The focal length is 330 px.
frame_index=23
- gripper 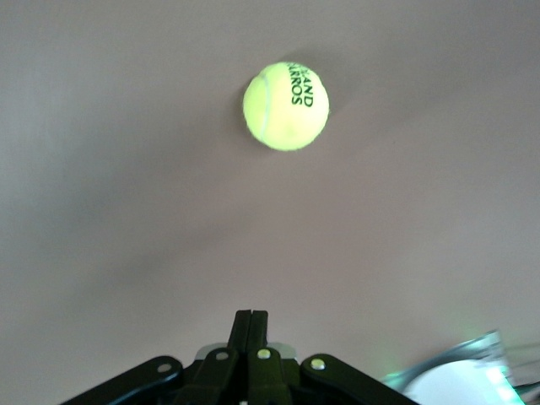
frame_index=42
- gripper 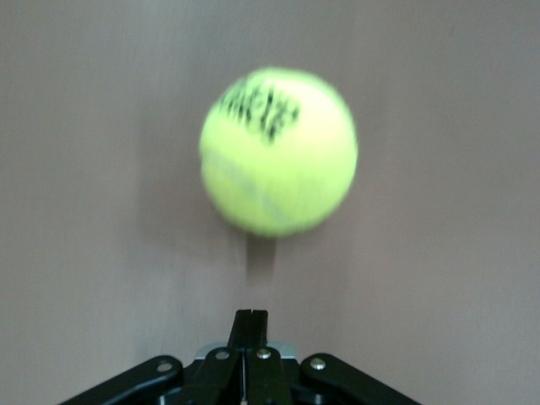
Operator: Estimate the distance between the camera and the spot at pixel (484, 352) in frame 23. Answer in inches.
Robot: 21.4 inches or so.
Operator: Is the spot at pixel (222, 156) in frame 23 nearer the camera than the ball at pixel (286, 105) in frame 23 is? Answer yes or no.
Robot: No
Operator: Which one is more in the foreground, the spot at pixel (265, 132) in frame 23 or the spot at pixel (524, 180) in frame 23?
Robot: The spot at pixel (265, 132) in frame 23 is closer.
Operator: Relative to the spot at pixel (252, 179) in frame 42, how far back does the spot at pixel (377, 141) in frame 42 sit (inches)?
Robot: Around 2.4 inches, I think.
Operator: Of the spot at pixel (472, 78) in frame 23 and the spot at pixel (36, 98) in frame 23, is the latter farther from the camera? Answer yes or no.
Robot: No
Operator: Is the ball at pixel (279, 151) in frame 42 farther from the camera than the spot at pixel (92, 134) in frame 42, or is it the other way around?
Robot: The farther one is the spot at pixel (92, 134) in frame 42.
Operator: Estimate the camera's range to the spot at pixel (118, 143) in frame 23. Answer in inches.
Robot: Close to 11.5 inches.
